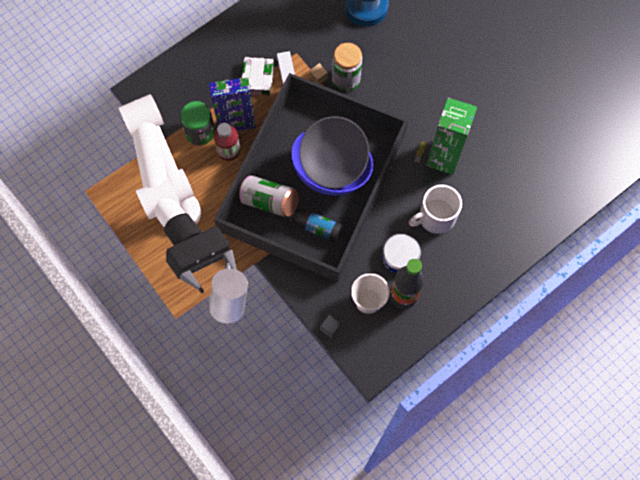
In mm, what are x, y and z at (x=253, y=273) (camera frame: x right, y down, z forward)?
(-220, 111, 3048)

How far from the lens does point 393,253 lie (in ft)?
6.720

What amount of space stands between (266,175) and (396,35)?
488 mm

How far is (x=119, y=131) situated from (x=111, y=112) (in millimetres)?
81

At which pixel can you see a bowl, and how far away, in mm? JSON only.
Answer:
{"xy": [334, 152], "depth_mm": 2093}

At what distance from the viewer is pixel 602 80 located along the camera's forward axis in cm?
223.1

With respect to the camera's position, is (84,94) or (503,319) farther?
(84,94)

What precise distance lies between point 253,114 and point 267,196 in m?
0.212

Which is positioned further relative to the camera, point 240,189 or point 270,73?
point 270,73

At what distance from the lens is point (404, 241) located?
2058 mm

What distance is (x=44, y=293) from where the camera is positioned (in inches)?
118.97

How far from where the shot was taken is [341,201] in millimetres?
2122

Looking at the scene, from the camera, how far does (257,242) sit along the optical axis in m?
2.046

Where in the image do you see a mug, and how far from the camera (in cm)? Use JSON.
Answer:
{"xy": [438, 209], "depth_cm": 211.6}

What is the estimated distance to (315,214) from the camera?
6.799ft

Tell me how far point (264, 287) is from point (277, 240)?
960 mm

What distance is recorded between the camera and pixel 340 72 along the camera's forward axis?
2.130m

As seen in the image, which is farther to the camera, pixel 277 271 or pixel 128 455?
pixel 128 455

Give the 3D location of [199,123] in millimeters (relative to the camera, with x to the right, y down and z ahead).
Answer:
(-272, -263, 2081)
